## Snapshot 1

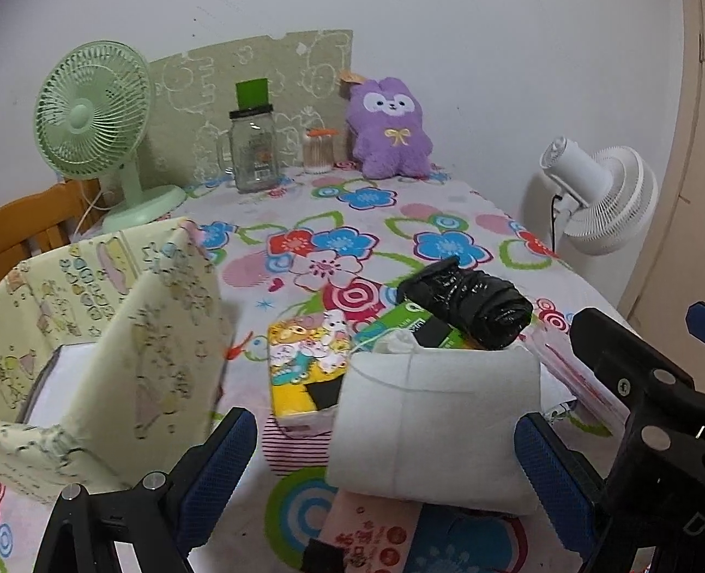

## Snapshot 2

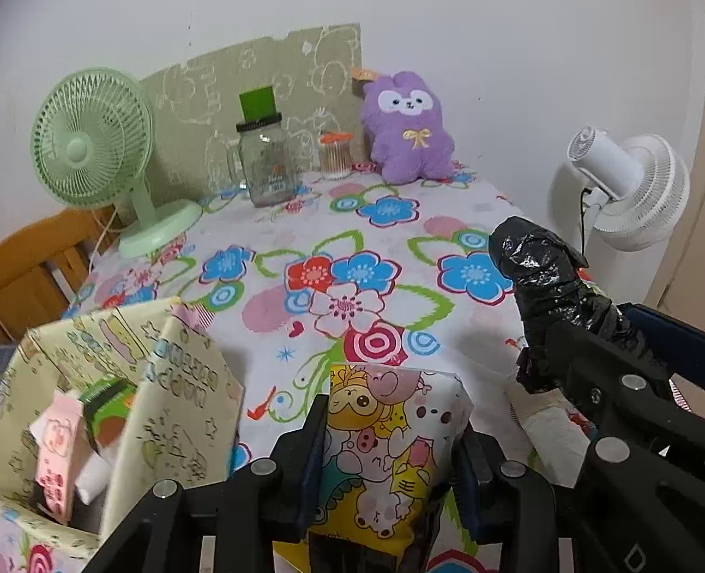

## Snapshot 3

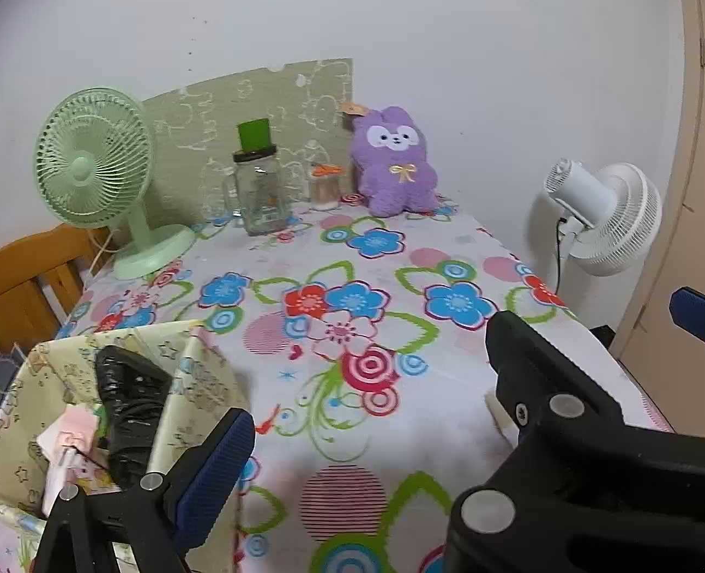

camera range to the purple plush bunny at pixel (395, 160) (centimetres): 53
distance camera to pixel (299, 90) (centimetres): 55
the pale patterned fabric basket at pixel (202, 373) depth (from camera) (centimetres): 18
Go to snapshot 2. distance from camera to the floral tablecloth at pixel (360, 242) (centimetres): 38
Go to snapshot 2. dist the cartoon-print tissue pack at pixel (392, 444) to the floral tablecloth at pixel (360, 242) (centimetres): 31
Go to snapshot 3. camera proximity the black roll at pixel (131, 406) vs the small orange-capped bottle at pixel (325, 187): black roll
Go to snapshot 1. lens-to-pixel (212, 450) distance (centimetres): 8
